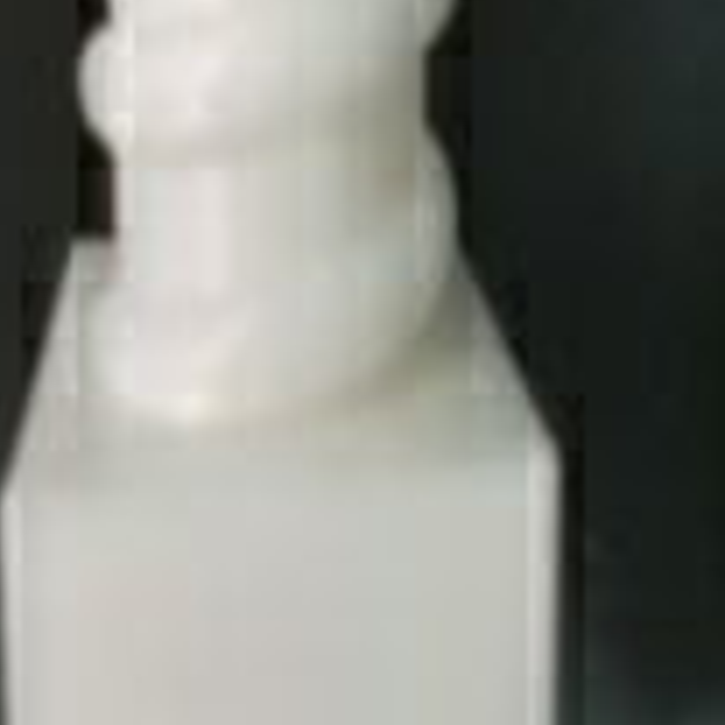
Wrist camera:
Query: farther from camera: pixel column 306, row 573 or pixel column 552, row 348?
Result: pixel column 552, row 348
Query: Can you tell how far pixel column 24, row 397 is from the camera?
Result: about 8.9 centimeters
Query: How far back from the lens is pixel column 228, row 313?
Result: about 6.4 centimeters
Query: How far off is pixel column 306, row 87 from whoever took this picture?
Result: about 6.3 centimeters
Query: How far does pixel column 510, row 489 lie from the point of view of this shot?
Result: about 6.2 centimeters
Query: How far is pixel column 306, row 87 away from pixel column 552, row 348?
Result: about 3.7 centimeters
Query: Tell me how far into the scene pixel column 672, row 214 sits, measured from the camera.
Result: about 9.4 centimeters
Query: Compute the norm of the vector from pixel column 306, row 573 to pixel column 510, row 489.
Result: about 1.2 centimeters
